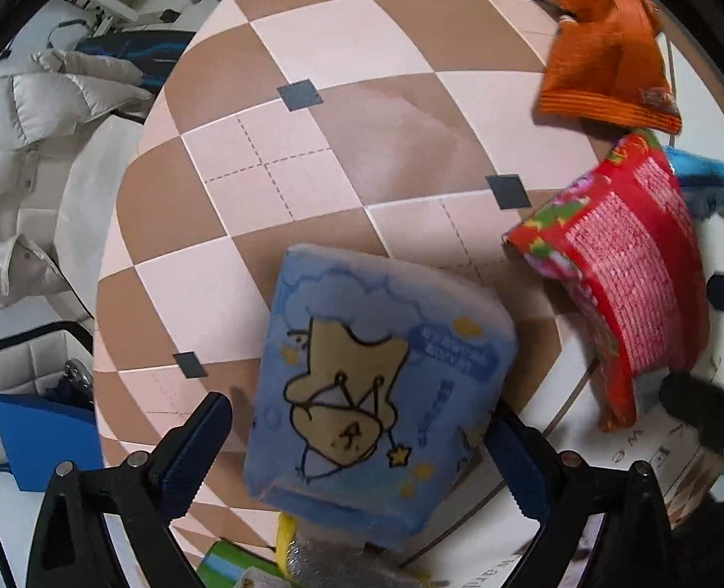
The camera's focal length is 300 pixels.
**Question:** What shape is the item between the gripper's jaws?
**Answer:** Roughly rectangular

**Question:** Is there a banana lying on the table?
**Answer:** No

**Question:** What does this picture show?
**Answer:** A black gripper is positioned around a soft-looking packet with a cartoon on it, on a checkered surface with other colourful wrappers nearby.

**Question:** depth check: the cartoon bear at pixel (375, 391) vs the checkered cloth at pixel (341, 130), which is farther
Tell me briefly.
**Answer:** The checkered cloth, by depth.

